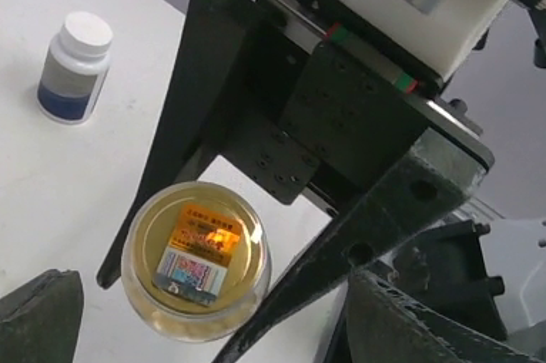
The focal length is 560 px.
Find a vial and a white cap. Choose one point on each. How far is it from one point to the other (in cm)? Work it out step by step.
Vial: at (74, 71), depth ≈ 43.9 cm
White cap: at (84, 36), depth ≈ 42.8 cm
Offset across the image ≈ 2.7 cm
Depth offset = 43.9 − 42.8 = 1.1 cm
Total distance = √(offset across the image² + depth offset²) = √(2.7² + 1.1²) = 2.9 cm
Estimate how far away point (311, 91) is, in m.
0.181
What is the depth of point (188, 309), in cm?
15.3
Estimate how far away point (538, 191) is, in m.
0.667
